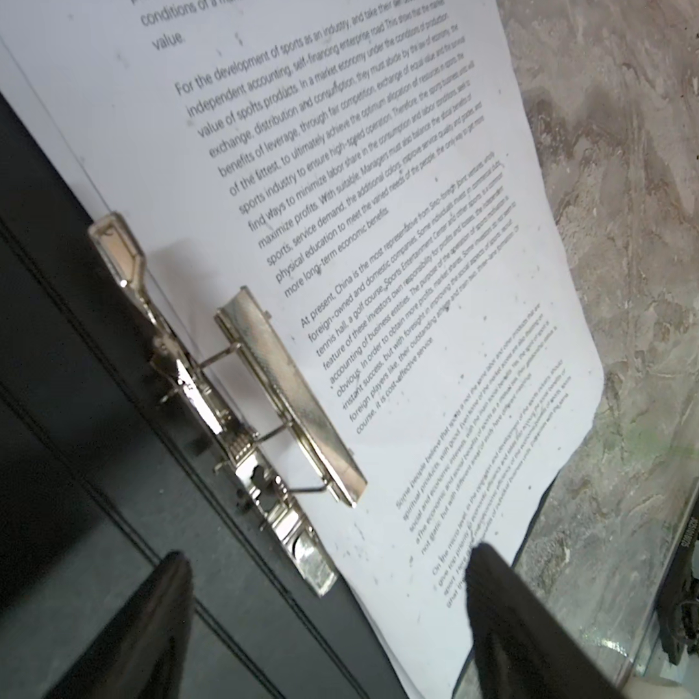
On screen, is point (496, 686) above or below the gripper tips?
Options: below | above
below
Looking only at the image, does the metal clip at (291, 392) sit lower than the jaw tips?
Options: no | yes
no
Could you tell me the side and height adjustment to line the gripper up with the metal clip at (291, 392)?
0.9 cm to the left, 1.7 cm up
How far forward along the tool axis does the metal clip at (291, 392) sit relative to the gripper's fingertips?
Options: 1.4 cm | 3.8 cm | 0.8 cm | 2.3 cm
3.8 cm
